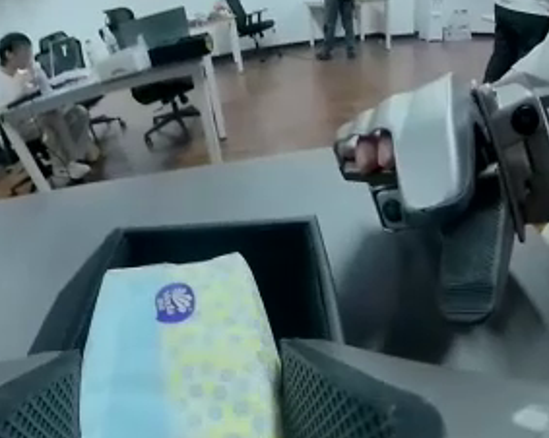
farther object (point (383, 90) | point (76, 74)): Point (383, 90)
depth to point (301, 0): 3.94 m
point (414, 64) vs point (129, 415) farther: Point (414, 64)
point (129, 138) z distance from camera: 2.24 m
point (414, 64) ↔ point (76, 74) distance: 3.65 m
